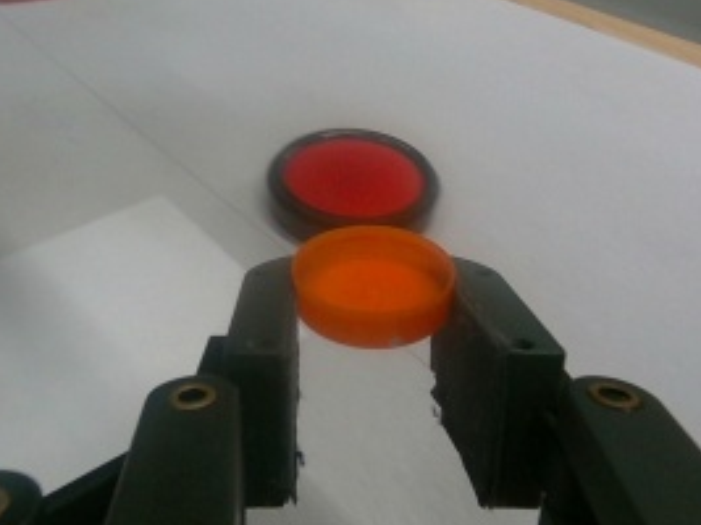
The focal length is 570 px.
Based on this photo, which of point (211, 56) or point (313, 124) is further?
point (211, 56)

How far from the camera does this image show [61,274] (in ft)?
0.64

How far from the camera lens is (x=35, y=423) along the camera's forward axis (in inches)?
6.04

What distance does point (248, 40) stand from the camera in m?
0.34

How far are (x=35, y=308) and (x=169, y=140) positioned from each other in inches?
4.22

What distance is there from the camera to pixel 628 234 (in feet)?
0.77

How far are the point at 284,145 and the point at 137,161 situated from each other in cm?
6.6

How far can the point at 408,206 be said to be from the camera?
217 millimetres

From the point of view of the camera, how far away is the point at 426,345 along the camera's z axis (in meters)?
0.18

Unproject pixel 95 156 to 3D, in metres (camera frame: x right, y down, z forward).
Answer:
(-0.113, -0.047, 0.248)

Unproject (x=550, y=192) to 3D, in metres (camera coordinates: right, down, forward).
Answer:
(0.085, -0.030, 0.251)

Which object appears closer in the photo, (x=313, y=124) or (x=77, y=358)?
(x=77, y=358)

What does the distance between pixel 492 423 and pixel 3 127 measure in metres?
0.27

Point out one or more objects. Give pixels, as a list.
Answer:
- round orange cap (371,282)

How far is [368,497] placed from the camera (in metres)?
0.15

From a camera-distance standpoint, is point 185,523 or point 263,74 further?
point 263,74

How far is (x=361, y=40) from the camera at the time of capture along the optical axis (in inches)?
13.96
